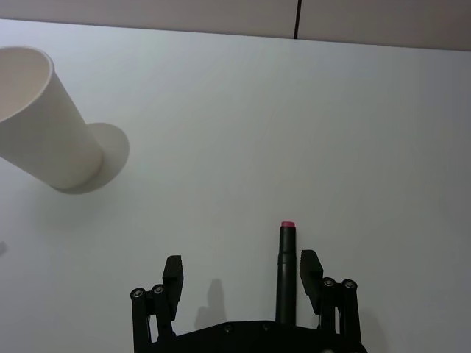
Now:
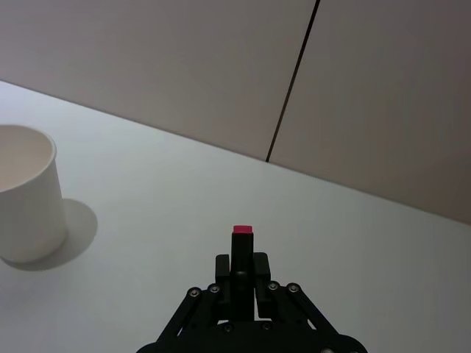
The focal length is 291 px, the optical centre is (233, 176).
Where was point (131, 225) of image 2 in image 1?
[161, 137]
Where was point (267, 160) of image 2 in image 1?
[295, 37]
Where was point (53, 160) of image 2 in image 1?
[51, 77]
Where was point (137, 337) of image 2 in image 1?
[188, 240]
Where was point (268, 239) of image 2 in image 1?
[309, 126]
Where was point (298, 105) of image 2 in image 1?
out of view
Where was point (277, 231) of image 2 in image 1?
[320, 115]
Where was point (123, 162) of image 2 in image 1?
[140, 75]
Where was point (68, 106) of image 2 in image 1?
[71, 28]
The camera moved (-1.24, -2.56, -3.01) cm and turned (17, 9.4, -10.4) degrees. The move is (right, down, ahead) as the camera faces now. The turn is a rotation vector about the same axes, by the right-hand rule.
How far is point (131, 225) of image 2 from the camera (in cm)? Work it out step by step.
Same point in image 1: (161, 137)
Lens distortion: small
With the camera's turn undone = (161, 137) rotated by (-17, -9.4, 10.4) degrees = (109, 206)
Shift in x = 109 − 131 = -22 px
Pixels from centre = 109 − 233 = -124 px
Depth = (focal length × move right − pixels from centre × move ahead) ÷ shift = (291 × (-1.24) − (-124) × (-3.01)) ÷ (-22) = (-360.84 − 373.24) ÷ (-22) = -734.08 ÷ (-22) = 33.4 cm
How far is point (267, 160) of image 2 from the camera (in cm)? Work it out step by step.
Same point in image 1: (295, 37)
Lens distortion: small
With the camera's turn undone = (295, 37) rotated by (-17, -9.4, 10.4) degrees = (257, 142)
Shift in y = 142 − 160 = -18 px
Pixels from centre = 142 − 176 = -34 px
Depth = (focal length × move down − pixels from centre × move ahead) ÷ shift = (291 × (-2.56) − (-34) × (-3.01)) ÷ (-18) = (-744.96 − 102.34) ÷ (-18) = -847.3 ÷ (-18) = 47.1 cm
